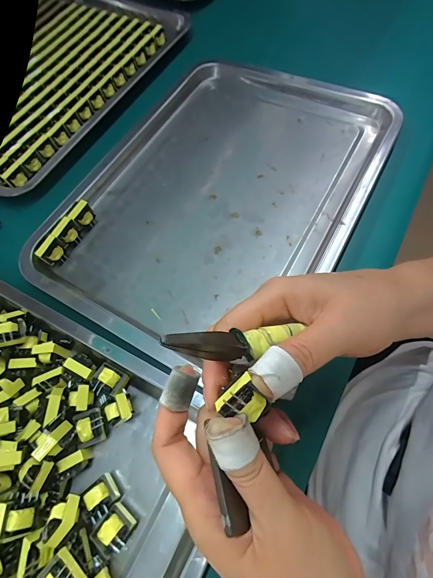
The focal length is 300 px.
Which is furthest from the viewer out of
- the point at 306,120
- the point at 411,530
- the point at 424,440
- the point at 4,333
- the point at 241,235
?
the point at 306,120

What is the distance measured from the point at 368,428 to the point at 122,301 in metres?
0.271

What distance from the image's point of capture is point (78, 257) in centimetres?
31.7

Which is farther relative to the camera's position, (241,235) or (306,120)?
(306,120)

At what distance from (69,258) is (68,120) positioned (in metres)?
0.188

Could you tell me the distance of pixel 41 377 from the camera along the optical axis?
244 millimetres

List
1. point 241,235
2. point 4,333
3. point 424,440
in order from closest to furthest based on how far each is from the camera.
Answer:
point 424,440
point 4,333
point 241,235

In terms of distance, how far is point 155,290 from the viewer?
0.962ft

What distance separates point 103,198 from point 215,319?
0.198 meters

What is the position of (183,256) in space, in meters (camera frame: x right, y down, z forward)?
(-0.034, -0.033, 0.305)

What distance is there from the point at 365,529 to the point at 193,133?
452 mm

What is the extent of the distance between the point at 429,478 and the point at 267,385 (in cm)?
15.0

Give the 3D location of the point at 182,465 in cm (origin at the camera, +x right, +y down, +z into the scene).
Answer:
(-1.7, 8.9, 15.2)

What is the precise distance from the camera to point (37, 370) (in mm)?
251

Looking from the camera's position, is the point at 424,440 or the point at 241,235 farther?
the point at 241,235

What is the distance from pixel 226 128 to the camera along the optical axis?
1.241 feet

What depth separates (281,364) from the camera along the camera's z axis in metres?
0.145

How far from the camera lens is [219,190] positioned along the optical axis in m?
0.338

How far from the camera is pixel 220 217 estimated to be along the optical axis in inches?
12.66

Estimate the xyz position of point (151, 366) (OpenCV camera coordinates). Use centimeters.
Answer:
(-5.2, 6.1, 24.1)

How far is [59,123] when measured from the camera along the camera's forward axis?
0.370 m

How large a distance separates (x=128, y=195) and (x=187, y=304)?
155mm
